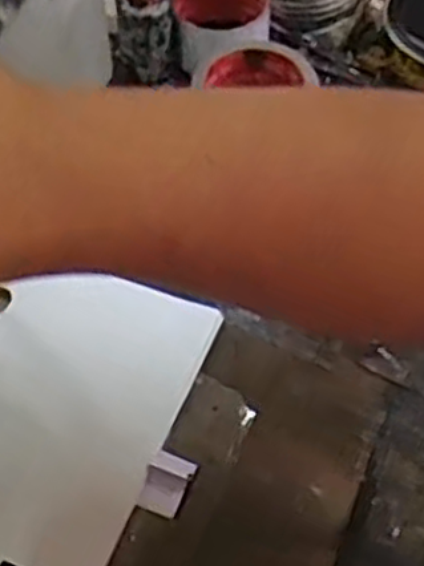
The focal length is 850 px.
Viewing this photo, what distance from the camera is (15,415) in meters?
0.563

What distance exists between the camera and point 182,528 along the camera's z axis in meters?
0.529

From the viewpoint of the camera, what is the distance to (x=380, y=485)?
1.788 feet

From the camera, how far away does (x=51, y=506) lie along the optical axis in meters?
0.534

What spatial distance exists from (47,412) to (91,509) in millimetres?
74

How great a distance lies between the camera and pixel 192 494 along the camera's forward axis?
1.771 feet

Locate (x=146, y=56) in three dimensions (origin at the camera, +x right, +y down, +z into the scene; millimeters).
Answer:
(-52, -178, 692)

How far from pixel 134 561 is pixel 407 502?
17.6 cm

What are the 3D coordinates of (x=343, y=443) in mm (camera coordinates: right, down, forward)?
(86, 106, 561)

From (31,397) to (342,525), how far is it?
221 mm

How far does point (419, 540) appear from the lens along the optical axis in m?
0.527

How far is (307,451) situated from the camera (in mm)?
559

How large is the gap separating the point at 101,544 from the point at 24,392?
11.6 centimetres

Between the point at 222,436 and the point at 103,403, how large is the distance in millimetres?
83

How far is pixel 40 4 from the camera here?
60.9cm

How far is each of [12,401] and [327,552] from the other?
0.747 ft

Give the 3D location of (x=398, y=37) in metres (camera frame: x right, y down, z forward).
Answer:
(0.146, -0.191, 0.697)

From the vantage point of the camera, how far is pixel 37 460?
55.0 cm
